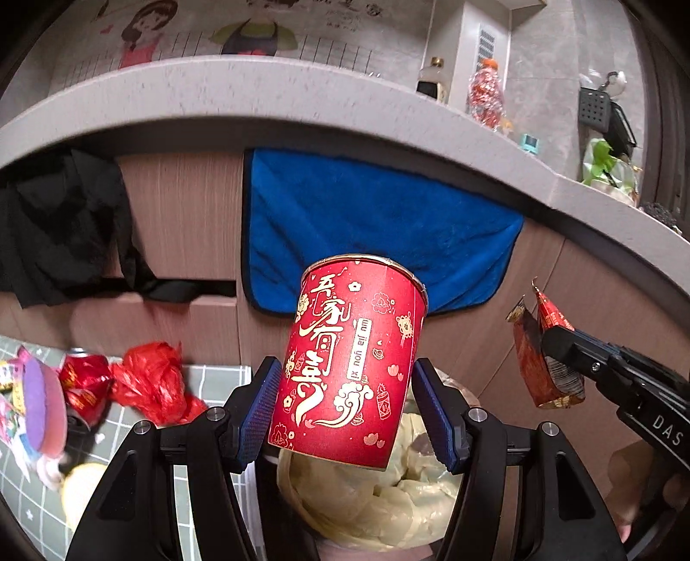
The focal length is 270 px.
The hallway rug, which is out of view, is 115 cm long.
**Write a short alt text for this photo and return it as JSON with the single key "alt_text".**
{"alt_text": "A black gripper holds a red can with gold Chinese lettering above a bin lined with a pale bag, with a blue towel hanging behind."}

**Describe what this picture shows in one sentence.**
A two-fingered black gripper holds a red cylindrical container with gold decoration over a lined bin in a room with wooden cabinets and a grey countertop.

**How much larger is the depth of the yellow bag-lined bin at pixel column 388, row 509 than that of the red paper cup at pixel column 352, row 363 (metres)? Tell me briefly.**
About 0.084 meters.

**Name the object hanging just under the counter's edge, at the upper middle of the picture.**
It is a blue towel or cloth with a dark border.

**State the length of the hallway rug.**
The hallway rug is 115 cm long.

